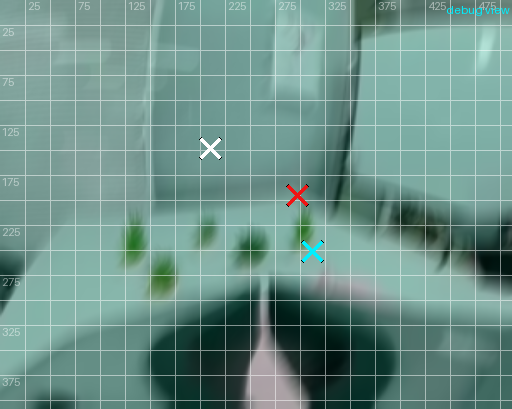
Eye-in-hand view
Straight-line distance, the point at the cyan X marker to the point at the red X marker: 72.0 cm.
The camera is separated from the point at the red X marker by 117.3 cm.
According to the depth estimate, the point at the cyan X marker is 48.3 cm from the camera.
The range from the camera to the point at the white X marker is 82.5 cm.
